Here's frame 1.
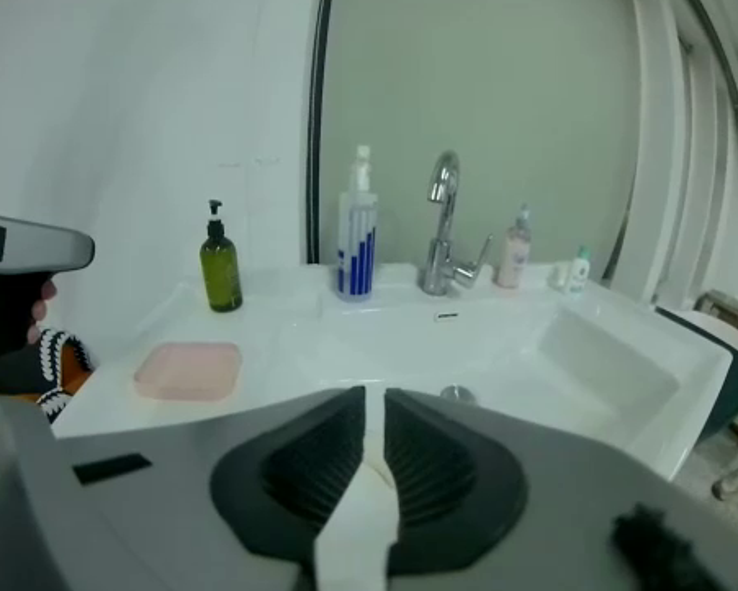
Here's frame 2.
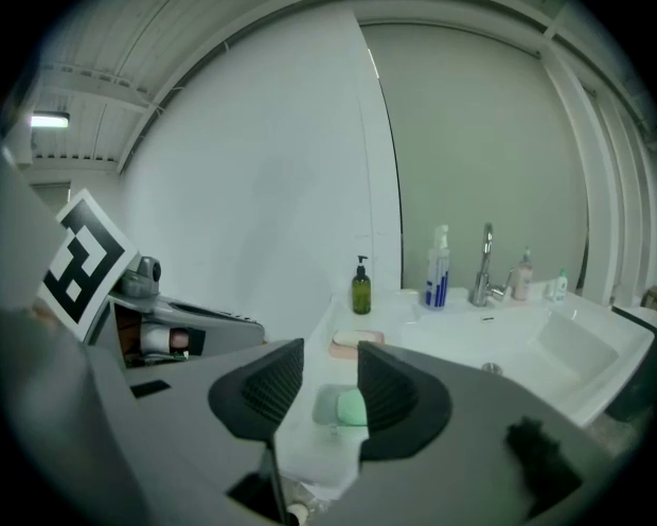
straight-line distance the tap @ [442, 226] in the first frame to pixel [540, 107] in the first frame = 69cm
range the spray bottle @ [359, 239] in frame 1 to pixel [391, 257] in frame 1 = 33cm
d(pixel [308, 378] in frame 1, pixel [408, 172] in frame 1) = 55cm
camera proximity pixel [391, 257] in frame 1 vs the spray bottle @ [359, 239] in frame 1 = The spray bottle @ [359, 239] in frame 1
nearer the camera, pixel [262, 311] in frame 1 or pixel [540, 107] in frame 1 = Pixel [262, 311] in frame 1
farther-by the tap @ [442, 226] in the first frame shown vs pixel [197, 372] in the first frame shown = 17cm
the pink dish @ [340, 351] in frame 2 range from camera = 32cm
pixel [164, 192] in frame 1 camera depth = 36cm
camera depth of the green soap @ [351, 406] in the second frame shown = 18cm
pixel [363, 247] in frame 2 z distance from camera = 53cm
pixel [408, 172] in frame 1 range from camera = 60cm
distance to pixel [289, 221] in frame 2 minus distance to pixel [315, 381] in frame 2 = 35cm
